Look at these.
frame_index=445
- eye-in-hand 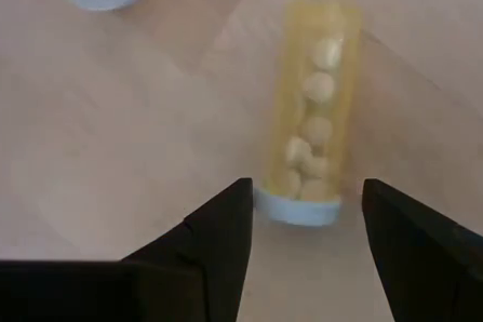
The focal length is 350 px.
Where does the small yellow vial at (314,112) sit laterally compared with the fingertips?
0.4 centimetres to the right or so.

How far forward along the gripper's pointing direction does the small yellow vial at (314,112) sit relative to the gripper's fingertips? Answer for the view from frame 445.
The small yellow vial at (314,112): 2.0 centimetres.

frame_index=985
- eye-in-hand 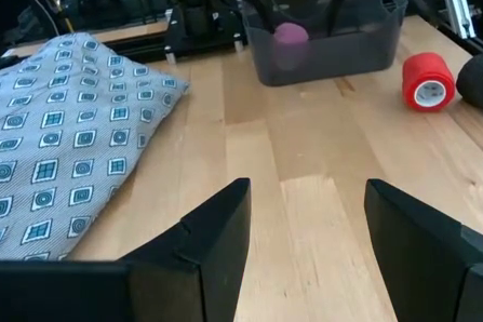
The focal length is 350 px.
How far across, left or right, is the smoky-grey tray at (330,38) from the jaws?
I'd say 5.8 centimetres to the right.

